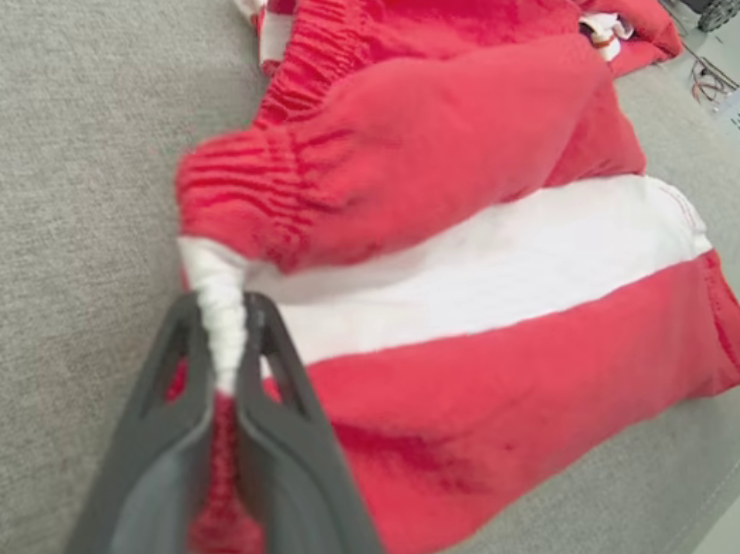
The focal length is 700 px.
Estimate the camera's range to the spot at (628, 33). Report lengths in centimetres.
50.1 centimeters.
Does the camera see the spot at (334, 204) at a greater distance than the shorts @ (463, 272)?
No.
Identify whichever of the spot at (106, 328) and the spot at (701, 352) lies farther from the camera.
The spot at (701, 352).
